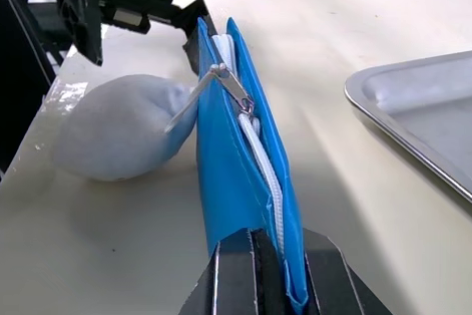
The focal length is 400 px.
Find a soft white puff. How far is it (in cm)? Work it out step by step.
Pixel: (113, 139)
Endpoints: (108, 82), (139, 175)
Apparent span = sqrt((139 - 108)^2 + (175 - 82)^2) = 98 px
Physical span ≈ 4.9 cm
Depth = focal length * physical span / apparent span = 400 * 4.9 / 98 = 20.0 cm
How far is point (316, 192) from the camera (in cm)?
21.1
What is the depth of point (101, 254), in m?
0.180
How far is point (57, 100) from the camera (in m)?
0.297
